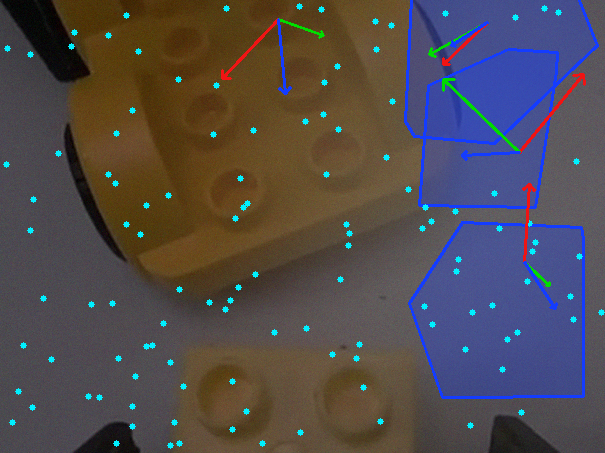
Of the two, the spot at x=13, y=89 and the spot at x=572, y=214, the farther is the spot at x=13, y=89.
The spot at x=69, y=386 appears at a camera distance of 11.9 cm.
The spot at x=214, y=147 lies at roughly 11.0 cm from the camera.
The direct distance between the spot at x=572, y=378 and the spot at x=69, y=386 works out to 8.3 cm.
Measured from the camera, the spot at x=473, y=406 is 10.8 cm away.
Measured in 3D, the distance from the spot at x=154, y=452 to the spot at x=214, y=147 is 5.0 cm.
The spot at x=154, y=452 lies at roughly 11.2 cm from the camera.
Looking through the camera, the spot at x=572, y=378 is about 10.8 cm away.
